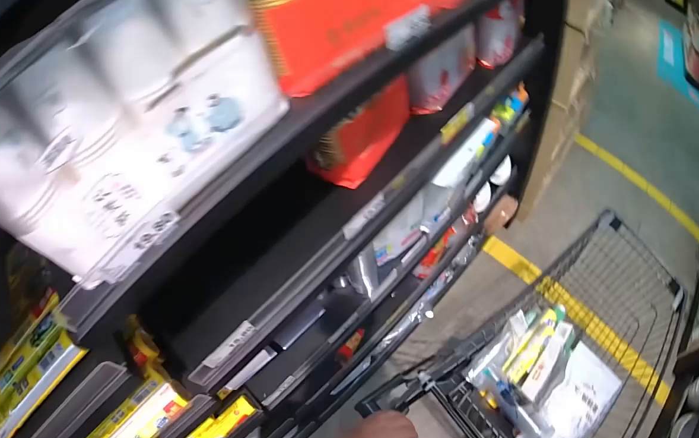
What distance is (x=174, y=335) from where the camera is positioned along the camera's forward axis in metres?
0.549

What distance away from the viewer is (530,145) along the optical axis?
122.4cm

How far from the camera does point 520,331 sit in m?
0.871

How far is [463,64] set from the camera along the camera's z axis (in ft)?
2.496

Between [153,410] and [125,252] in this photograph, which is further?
[153,410]

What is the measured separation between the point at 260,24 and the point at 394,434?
515 millimetres

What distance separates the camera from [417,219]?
32.88 inches

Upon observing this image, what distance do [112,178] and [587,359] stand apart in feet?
3.250

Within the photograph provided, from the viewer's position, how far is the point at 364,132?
1.935 feet

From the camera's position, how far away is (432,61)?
677mm

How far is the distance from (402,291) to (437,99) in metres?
0.588

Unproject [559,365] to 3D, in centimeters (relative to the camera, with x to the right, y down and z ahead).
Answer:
(61.4, 38.1, 85.2)

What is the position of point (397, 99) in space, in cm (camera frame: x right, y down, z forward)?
(9.4, -22.2, 65.6)

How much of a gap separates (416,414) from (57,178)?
1340 mm

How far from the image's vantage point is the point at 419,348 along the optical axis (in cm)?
141.2

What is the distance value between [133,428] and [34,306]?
0.839 ft

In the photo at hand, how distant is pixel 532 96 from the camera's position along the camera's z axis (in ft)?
3.381

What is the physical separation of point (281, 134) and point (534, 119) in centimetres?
107.1

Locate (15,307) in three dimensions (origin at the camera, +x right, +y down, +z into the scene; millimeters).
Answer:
(-486, 115, 358)
